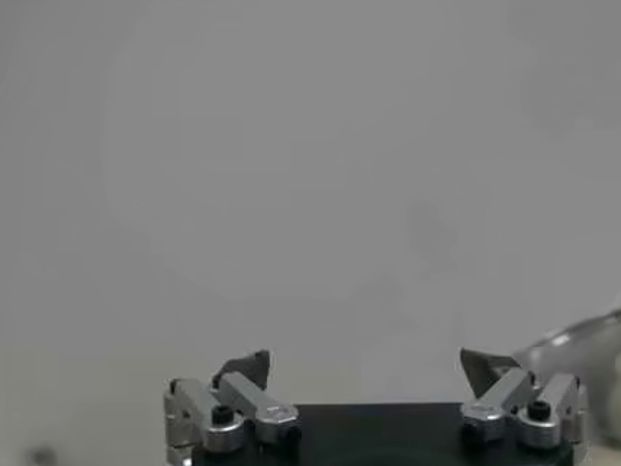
Question: Find the distance between pixel (164, 233) and the camera.
a: 15 in
b: 24 in
Answer: b

Question: I'm wondering how far pixel (496, 153) is from pixel (211, 51).
a: 26 in
b: 15 in
Answer: b

Question: Depth estimate for pixel (604, 68), please.
a: 13 in
b: 23 in
Answer: b

Question: In this photo, does pixel (211, 51) lie less than 10 in from the point the shot was taken from?
a: No
b: Yes
Answer: a

Question: Is distance camera to pixel (292, 263) smaller than 50 in?
a: No
b: Yes
Answer: b

